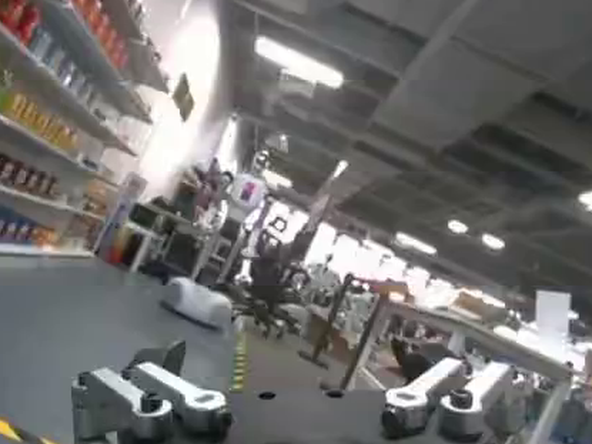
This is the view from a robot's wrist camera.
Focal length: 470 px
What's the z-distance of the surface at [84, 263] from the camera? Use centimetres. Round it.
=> It's 442 cm away.
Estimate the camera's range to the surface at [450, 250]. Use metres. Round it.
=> The depth is 8.34 m.
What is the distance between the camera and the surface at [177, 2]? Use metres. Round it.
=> Its depth is about 4.58 m.
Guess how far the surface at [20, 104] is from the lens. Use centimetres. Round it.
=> That's 233 cm.
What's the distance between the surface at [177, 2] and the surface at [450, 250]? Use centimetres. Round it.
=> approx 597 cm
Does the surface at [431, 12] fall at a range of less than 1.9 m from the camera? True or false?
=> false
